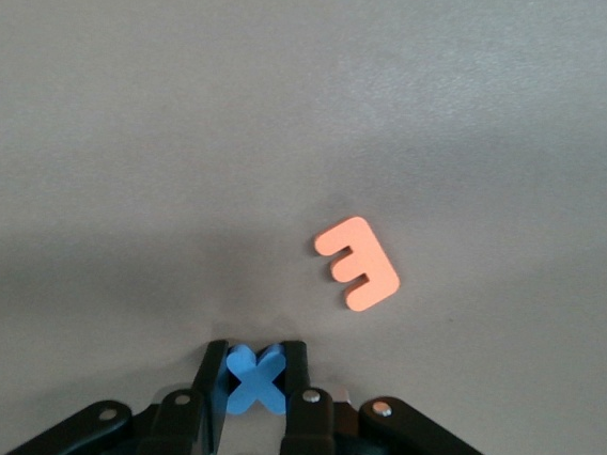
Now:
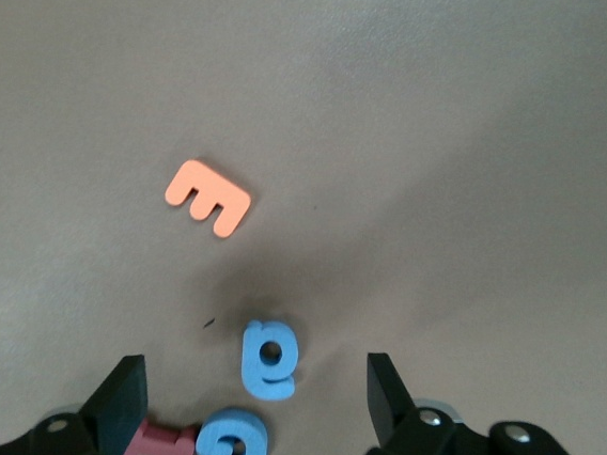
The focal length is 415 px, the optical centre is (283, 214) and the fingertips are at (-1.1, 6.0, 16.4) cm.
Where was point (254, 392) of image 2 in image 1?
out of view
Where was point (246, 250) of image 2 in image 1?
[368, 335]
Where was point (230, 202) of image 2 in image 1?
[377, 279]
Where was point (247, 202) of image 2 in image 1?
[394, 287]
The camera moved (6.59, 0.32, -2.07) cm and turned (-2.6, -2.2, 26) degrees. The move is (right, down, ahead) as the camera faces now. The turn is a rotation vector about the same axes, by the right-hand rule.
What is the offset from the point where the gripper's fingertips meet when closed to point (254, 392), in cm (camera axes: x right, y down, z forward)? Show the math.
Same point in image 1: out of view, so can't triangulate
Depth by eye ~ 17.8 cm
Right of the camera = (x - centre x) * depth / focal length = (254 - 283) * 17.8 / 415 = -1.2 cm
Down from the camera = (y - centre y) * depth / focal length = (392 - 214) * 17.8 / 415 = 7.6 cm
From the fingertips = (right, down, depth) - fingertips = (-1.2, 7.6, 17.8) - (-1.1, 6.0, 16.4) = (-0.1, 1.6, 1.4) cm
Would the fingertips close on that exact spot? no
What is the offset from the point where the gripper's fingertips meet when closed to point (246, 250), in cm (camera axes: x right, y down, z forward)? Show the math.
Same point in image 1: (368, 335)
Lens distortion: small
Without the rotation = (368, 335) rotated by (2.6, 2.2, -26) degrees = (424, 264)
Parallax in x = 424 - 246 = 178 px
Pixels from centre = 424 - 283 = 141 px
Depth = (focal length * move right - pixels from centre * move ahead) / parallax = (415 * 6.59 - 141 * (-2.07)) / 178 = (2734.85 - (-291.87)) / 178 = 3026.72 / 178 = 17.0 cm
Right of the camera = (x - centre x) * depth / focal length = (246 - 283) * 17.0 / 415 = -1.5 cm
Down from the camera = (y - centre y) * depth / focal length = (250 - 214) * 17.0 / 415 = 1.5 cm
From the fingertips = (right, down, depth) - fingertips = (-1.5, 1.5, 17.0) - (-1.1, 6.0, 16.4) = (-0.4, -4.5, 0.6) cm
Would the fingertips close on that exact spot? no
